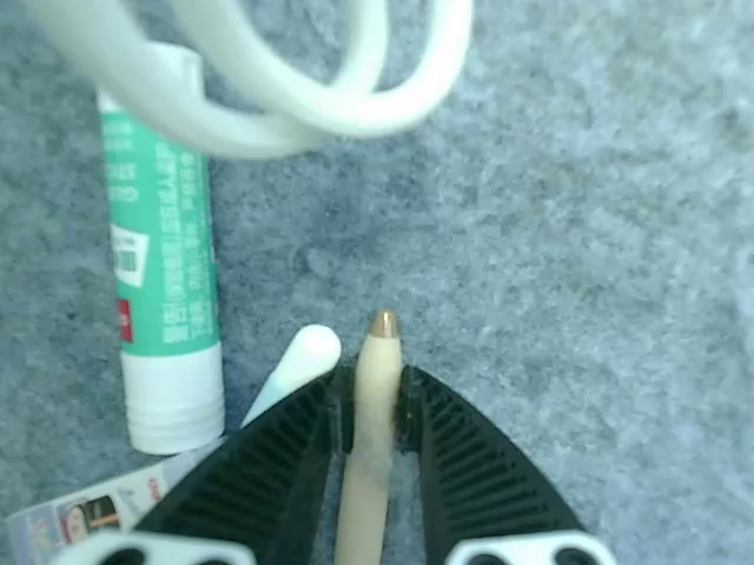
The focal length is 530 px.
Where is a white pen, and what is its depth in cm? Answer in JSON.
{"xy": [301, 354], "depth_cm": 11.6}
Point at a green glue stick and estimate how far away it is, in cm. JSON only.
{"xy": [159, 271], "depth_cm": 10.4}
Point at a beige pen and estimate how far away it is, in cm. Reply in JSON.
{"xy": [375, 341], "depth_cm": 11.7}
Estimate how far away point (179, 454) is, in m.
0.108
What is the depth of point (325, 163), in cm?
11.7
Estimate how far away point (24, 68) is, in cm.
11.9
